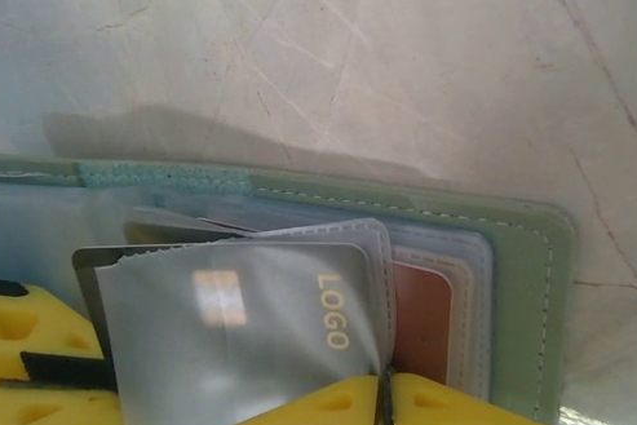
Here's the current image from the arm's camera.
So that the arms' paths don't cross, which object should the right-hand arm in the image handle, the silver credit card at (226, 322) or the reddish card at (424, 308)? The reddish card.
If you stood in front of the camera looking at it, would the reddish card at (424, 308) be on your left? Yes.
